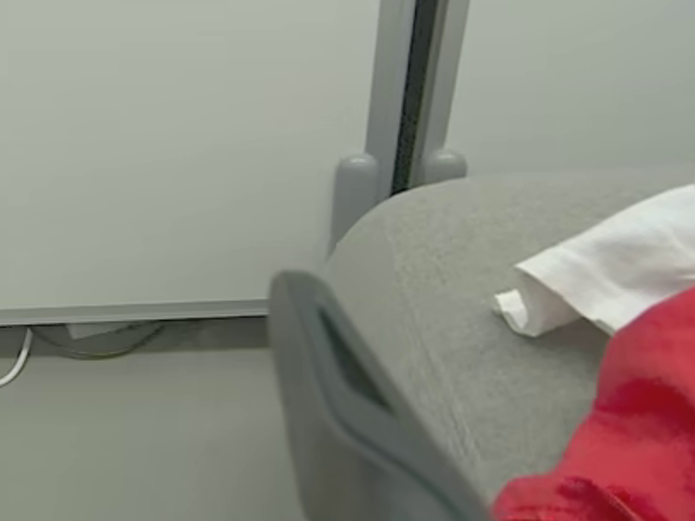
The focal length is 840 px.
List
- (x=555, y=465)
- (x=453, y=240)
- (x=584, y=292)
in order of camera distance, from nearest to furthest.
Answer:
(x=555, y=465)
(x=584, y=292)
(x=453, y=240)

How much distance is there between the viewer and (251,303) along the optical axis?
0.88m

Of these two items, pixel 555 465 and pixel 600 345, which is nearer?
pixel 555 465

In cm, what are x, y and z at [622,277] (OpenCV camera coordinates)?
(10.1, 0.6, 36.0)

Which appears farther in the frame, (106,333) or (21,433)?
(106,333)

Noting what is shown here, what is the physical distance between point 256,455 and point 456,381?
0.45 metres

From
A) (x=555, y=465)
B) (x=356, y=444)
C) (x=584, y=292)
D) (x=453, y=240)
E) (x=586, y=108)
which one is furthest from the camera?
(x=586, y=108)

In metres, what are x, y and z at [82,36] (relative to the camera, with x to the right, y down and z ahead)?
(-0.225, -0.195, 0.696)

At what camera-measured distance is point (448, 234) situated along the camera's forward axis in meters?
0.49

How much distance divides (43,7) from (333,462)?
68.2cm

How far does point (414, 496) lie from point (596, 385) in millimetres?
300

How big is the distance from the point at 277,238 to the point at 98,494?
0.30m

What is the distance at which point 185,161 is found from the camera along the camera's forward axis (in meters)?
0.78

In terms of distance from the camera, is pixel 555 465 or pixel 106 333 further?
pixel 106 333

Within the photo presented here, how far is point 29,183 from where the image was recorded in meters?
0.76

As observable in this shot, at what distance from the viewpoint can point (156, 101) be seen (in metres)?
0.74

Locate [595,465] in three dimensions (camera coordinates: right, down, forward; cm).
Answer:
(7.5, 6.5, 29.7)

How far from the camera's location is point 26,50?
0.69 m

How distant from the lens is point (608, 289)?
0.36 metres

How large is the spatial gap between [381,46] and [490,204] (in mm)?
305

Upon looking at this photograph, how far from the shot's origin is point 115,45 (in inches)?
27.83

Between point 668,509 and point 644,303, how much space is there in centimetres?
9.3

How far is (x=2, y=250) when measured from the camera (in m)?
0.79
